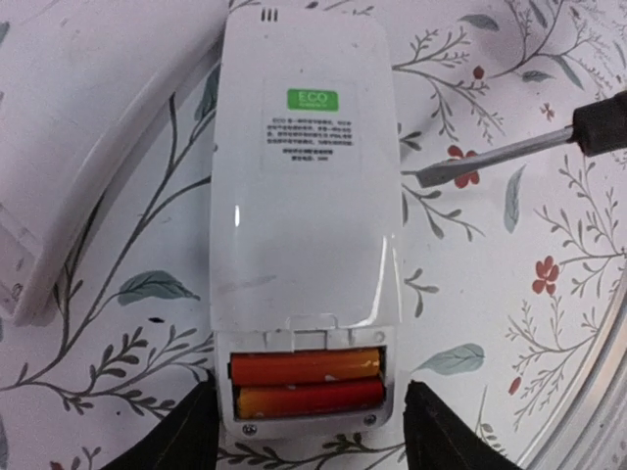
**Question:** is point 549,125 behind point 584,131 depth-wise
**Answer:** yes

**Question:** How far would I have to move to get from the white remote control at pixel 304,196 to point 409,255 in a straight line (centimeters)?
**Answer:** 4.5

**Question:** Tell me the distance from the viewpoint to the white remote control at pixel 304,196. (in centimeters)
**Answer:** 8.8

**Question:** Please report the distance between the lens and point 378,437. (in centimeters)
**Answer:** 10.3

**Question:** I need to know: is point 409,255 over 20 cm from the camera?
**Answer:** no

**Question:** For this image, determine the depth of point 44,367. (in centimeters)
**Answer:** 8.6

